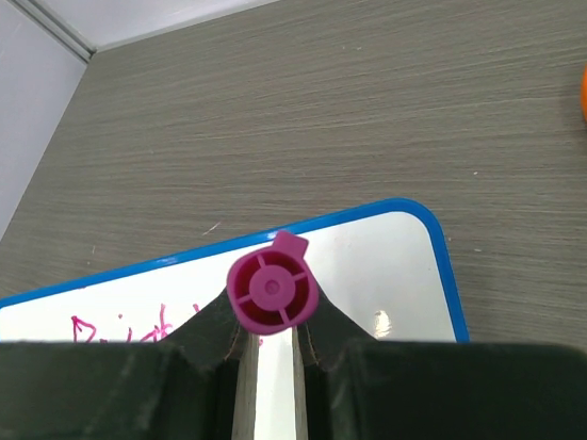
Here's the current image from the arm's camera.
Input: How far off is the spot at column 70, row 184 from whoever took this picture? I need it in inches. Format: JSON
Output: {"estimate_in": 23.5}
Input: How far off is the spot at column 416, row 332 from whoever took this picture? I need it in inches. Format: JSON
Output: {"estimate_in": 7.6}
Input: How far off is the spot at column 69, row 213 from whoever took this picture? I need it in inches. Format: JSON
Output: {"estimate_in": 22.3}
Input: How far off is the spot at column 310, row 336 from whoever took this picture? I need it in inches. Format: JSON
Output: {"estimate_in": 3.3}
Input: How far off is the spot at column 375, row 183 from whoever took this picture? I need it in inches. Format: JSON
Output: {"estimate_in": 14.2}
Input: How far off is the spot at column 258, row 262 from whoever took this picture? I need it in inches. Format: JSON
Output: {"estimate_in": 3.3}
